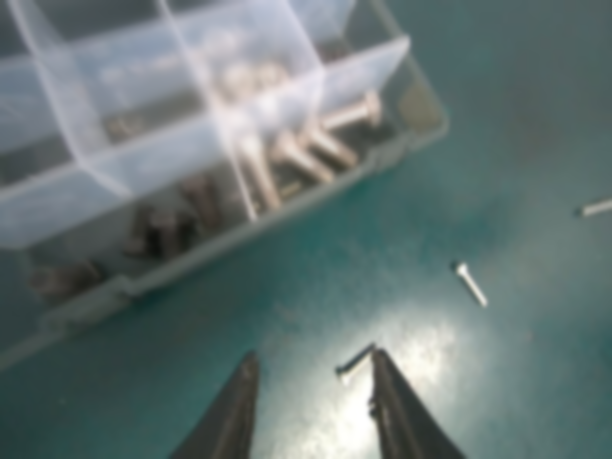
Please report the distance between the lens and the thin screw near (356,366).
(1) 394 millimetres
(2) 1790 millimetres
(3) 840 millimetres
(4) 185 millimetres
4
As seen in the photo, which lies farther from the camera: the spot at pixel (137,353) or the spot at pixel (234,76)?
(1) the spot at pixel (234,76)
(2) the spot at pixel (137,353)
1
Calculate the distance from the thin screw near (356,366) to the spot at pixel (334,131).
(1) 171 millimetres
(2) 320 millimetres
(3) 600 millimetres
1
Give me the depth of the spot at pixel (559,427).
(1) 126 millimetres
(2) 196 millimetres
2
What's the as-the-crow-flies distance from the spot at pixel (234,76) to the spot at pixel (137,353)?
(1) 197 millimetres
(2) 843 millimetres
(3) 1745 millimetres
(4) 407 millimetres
1
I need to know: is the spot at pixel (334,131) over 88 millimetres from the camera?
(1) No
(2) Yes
2
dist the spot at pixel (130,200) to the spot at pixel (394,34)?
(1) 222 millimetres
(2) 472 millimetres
1
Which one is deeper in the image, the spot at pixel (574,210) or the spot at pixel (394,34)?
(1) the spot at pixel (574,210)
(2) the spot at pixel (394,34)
1
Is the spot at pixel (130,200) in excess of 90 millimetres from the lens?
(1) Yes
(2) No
1
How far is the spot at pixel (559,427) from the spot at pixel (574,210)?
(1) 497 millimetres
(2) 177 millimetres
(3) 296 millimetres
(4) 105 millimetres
2
